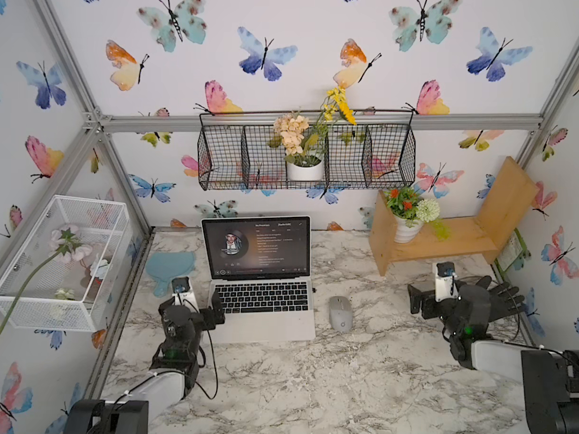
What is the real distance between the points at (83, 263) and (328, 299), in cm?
62.3
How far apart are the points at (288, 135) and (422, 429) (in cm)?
74.9
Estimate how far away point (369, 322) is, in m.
1.006
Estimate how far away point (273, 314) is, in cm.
102.1
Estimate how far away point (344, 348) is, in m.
0.957
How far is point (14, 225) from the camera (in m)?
0.708
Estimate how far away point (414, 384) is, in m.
0.894
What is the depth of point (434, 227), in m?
1.004
